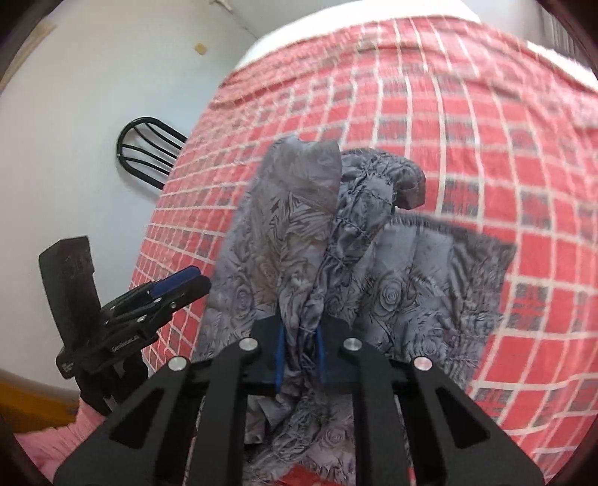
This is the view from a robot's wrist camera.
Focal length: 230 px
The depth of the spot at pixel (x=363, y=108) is 0.31 m.
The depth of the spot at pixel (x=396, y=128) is 0.27 m.
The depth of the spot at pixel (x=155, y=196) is 1.10 m.
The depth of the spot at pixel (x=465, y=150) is 0.21 m.
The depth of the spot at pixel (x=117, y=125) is 0.82 m.
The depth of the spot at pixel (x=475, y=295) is 0.16 m.
